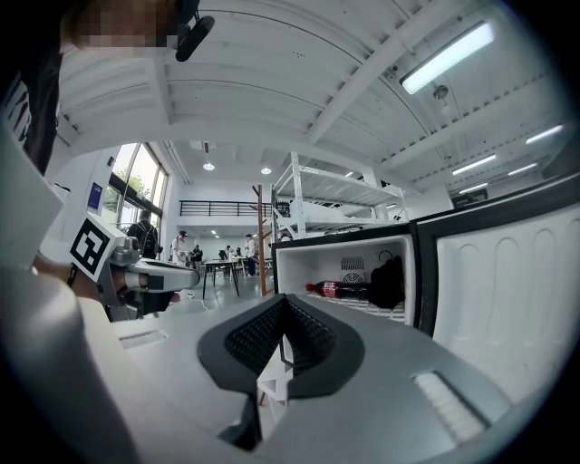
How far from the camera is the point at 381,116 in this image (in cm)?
139.3

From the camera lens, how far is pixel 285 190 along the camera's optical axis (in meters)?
1.46

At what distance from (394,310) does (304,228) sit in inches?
28.41

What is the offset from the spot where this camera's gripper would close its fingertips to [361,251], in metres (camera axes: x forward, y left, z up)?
(0.355, -0.270, -0.033)

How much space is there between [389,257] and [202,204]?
7227 mm

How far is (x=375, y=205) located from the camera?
2232mm

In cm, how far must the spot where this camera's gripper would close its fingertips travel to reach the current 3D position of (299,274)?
42.4

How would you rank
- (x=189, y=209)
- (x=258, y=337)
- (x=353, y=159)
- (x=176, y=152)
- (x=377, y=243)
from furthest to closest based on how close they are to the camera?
1. (x=189, y=209)
2. (x=176, y=152)
3. (x=353, y=159)
4. (x=377, y=243)
5. (x=258, y=337)

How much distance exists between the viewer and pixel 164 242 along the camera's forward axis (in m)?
4.26

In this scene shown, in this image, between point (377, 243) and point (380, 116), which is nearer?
point (377, 243)

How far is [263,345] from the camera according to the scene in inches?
2.96

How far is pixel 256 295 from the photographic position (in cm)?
252.5

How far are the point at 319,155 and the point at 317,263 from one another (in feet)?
6.52

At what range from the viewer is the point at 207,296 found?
2.43 m

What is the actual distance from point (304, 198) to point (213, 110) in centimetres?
161.4

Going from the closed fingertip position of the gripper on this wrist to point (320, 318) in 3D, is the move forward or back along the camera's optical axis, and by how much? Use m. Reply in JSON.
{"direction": "back", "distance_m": 0.037}

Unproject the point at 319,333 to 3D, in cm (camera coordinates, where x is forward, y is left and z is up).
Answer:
(6.7, -1.8, -6.2)

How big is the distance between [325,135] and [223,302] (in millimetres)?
3358

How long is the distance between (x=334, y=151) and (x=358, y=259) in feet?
7.09

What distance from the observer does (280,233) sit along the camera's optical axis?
1.47m

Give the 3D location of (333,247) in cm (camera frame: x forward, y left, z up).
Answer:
(33.5, -11.2, -5.1)

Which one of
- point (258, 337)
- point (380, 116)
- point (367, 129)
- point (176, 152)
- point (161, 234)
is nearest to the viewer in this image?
point (258, 337)

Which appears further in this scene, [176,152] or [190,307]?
[176,152]

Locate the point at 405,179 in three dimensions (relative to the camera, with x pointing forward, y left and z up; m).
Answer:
(3.114, -3.353, 1.383)

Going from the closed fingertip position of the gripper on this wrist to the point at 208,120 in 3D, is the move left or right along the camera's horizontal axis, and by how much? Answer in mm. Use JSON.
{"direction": "left", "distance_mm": 985}

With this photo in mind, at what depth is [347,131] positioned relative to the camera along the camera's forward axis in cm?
178.5

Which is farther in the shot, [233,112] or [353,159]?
[353,159]
